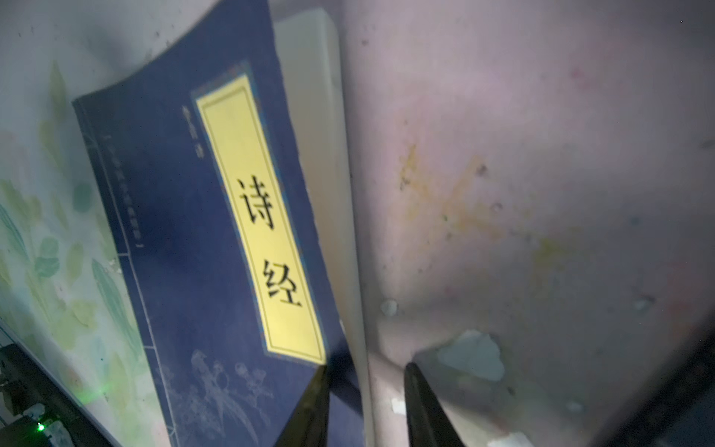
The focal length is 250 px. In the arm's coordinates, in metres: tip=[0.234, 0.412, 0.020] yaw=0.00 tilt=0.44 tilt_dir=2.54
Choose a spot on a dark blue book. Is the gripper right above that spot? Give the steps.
Dark blue book: pixel (190, 140)
Going straight down, the gripper lands at: (372, 367)
Error right in the picture ≈ -0.069 m
Error up in the picture ≈ 0.079 m
Picture right, in the arm's axes = (cos(yaw), sin(yaw)) = (cos(0.00), sin(0.00)) = (1.000, 0.000)
Picture up, in the arm's axes = (-sin(yaw), cos(yaw)) = (0.000, 1.000)
Move = error right × picture right + error up × picture up = -0.069 × (1.000, 0.000) + 0.079 × (0.000, 1.000) = (-0.069, 0.079) m
Goal = tip + move = (0.234, 0.412) + (-0.069, 0.079) = (0.165, 0.491) m
Length of the move = √((-0.069)² + 0.079²) = 0.105 m
Lined up (within 0.02 m)? 0.105 ≥ 0.02, so no
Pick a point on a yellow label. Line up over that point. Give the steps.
Yellow label: pixel (227, 106)
Going straight down, the gripper lands at: (372, 367)
Error right in the picture ≈ -0.047 m
Error up in the picture ≈ 0.088 m
Picture right, in the arm's axes = (cos(yaw), sin(yaw)) = (cos(0.00), sin(0.00)) = (1.000, 0.000)
Picture up, in the arm's axes = (-sin(yaw), cos(yaw)) = (0.000, 1.000)
Move = error right × picture right + error up × picture up = -0.047 × (1.000, 0.000) + 0.088 × (0.000, 1.000) = (-0.047, 0.088) m
Goal = tip + move = (0.234, 0.412) + (-0.047, 0.088) = (0.187, 0.500) m
Length of the move = √((-0.047)² + 0.088²) = 0.100 m
Lined up before moving (within 0.02 m)? 0.100 ≥ 0.02, so no
